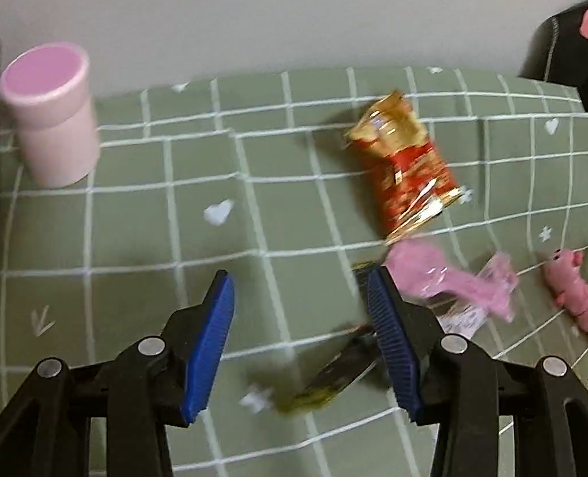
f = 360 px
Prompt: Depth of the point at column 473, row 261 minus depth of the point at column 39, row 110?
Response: 4.5 in

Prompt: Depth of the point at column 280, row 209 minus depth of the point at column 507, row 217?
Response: -2.1 in

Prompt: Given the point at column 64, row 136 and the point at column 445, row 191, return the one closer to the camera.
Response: the point at column 64, row 136

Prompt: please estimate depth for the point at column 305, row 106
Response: 9.1 in

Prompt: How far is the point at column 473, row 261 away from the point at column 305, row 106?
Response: 6.6 in

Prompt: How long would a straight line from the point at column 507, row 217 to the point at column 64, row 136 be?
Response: 12.8 in

